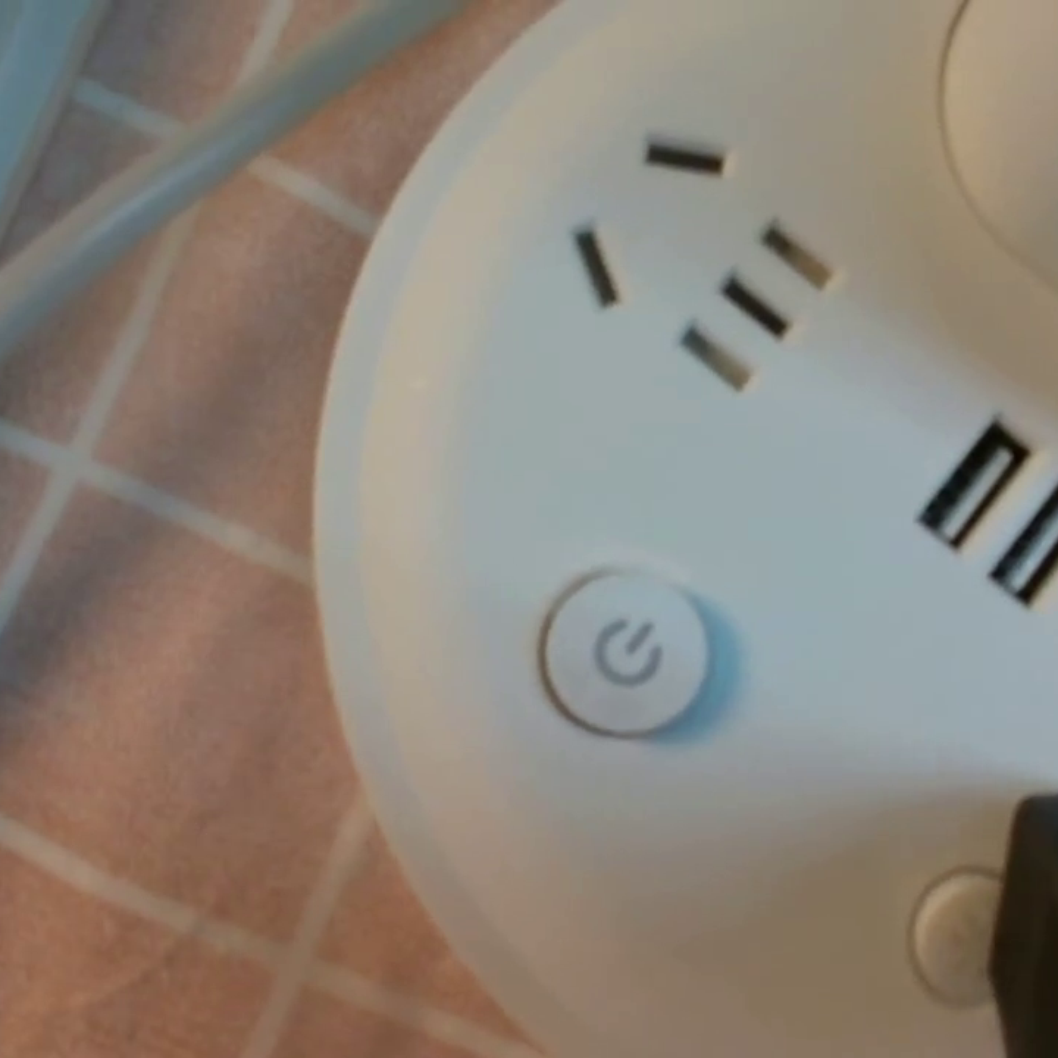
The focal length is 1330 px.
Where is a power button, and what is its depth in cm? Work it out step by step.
Position in the image: (625, 656)
Edge pixels: (542, 653), (709, 653)
Apparent span = 709 - 542 = 167 px
Real span: about 1.5 cm
Depth = focal length * real span / apparent span = 1330 * 1.5 / 167 = 11.9 cm
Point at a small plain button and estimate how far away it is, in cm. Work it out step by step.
Position in the image: (949, 923)
Edge pixels: (947, 1004), (958, 872)
Apparent span = sqrt((958 - 947)^2 + (1004 - 872)^2) = 132 px
Real span: about 1.2 cm
Depth = focal length * real span / apparent span = 1330 * 1.2 / 132 = 12.1 cm
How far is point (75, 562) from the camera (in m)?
0.15
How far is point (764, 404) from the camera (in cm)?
12.4
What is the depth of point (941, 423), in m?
0.12
